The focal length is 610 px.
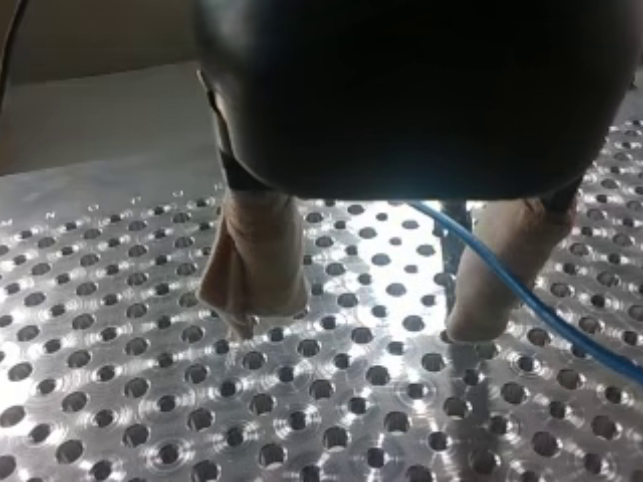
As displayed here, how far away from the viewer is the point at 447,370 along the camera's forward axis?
20.6 centimetres

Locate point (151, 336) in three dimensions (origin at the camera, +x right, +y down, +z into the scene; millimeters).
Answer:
(-63, 36, 231)

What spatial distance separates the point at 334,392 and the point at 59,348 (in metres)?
0.107

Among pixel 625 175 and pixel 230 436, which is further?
pixel 625 175

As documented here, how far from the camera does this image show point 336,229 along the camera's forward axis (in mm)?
276

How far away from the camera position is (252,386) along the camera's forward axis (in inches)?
8.16

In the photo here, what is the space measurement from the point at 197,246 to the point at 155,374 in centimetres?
7.4

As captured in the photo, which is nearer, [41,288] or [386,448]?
[386,448]

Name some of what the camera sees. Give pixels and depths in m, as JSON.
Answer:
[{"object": "table", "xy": [99, 400], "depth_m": 0.209}]

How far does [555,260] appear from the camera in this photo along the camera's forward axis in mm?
247

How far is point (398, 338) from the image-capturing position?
0.721 feet

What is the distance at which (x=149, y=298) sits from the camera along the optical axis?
249mm

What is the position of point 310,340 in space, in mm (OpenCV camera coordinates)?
(-4, 36, 223)

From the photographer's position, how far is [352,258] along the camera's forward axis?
0.850 ft

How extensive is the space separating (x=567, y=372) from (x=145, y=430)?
0.140 meters

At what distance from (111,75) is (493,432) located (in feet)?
7.795

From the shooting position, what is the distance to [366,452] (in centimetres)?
18.3

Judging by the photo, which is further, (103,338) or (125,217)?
(125,217)
